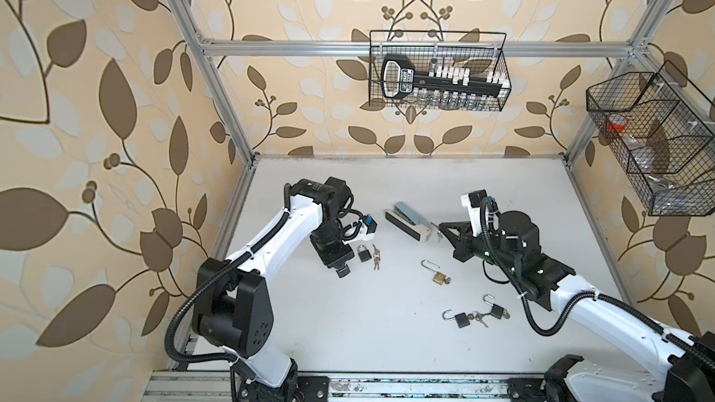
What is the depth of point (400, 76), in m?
0.853
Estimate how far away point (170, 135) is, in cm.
84.6
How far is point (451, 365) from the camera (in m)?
0.799
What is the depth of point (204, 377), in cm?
78.6
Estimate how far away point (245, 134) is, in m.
1.205
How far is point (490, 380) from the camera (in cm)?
78.3
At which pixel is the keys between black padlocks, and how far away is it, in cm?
(477, 315), 86.6 cm
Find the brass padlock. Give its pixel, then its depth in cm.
(439, 278), 92.8 cm
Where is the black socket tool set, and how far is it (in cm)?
(432, 84), 84.0 cm
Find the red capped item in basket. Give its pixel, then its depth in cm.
(617, 123), 89.1 cm
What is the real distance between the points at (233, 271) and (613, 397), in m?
0.628
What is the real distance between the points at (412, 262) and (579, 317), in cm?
49.7
